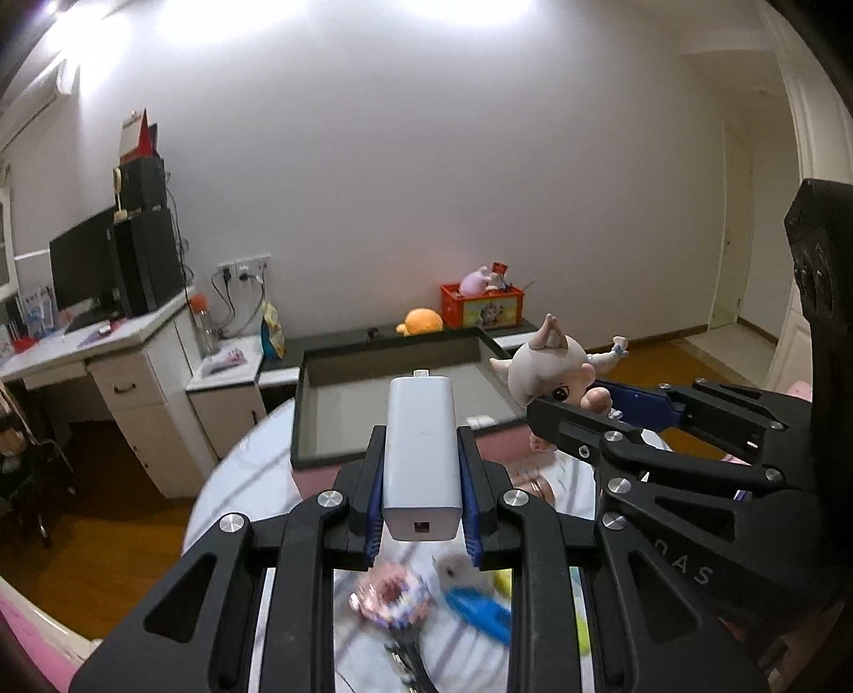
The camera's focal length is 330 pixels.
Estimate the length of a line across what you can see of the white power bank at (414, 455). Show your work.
True size ≈ 2.1 cm
Edge pixels: (384, 455), (458, 455)
Apparent size = 458 - 384 = 74 px
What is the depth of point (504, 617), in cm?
17.2
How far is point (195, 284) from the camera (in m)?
1.173
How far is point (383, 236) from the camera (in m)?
1.323
